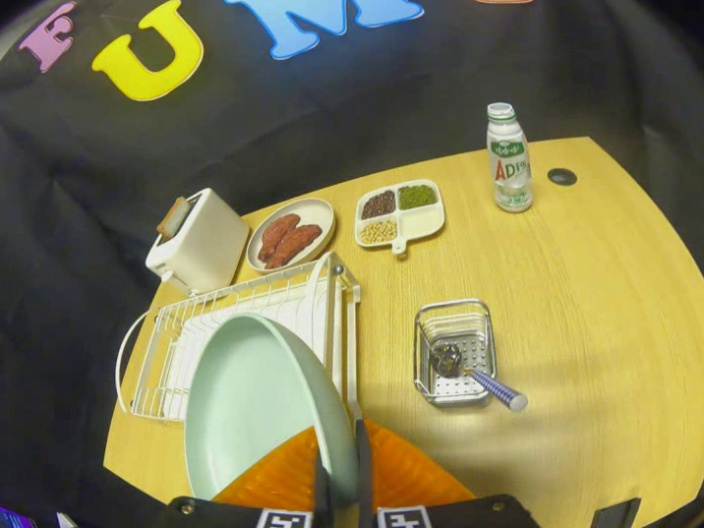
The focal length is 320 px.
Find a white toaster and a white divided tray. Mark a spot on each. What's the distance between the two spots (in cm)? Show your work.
White toaster: pixel (198, 239), depth ≈ 55.8 cm
White divided tray: pixel (400, 213), depth ≈ 52.6 cm
Gap in the image plane ≈ 37.6 cm
Depth gap = 55.8 − 52.6 = 3.2 cm
Total distance = √(gap in the image plane² + depth gap²) = √(37.6² + 3.2²) = 37.7 cm
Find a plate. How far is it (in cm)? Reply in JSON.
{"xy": [255, 405], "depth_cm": 20.9}
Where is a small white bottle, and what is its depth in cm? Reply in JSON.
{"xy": [509, 158], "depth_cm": 35.8}
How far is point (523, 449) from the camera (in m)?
0.273
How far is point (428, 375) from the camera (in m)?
0.350
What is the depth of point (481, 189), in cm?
50.1
